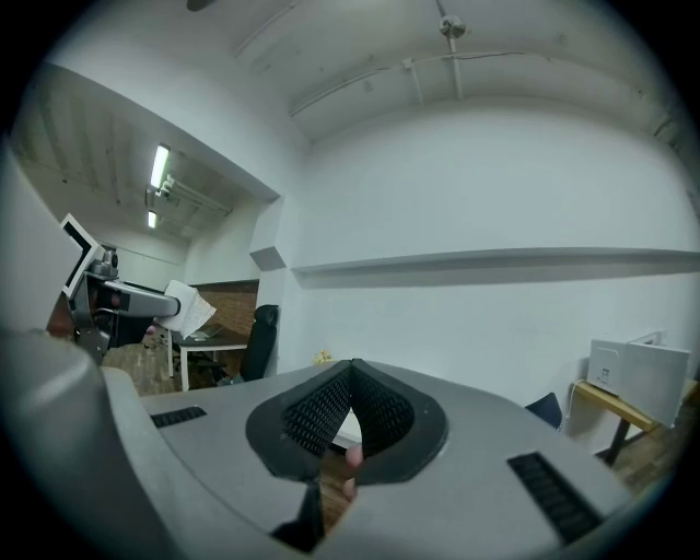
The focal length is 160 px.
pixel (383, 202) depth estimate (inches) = 40.4
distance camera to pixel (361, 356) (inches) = 41.4
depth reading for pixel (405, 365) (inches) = 35.9
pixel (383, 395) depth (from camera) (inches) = 3.0
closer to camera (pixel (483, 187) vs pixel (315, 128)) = pixel (483, 187)
